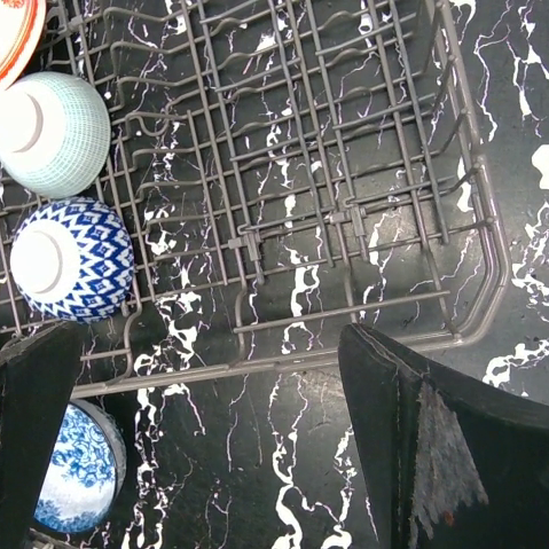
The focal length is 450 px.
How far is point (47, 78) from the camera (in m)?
0.374
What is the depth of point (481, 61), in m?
0.314
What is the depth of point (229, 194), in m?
0.378
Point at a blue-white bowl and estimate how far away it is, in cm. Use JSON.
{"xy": [70, 251], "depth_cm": 36.0}
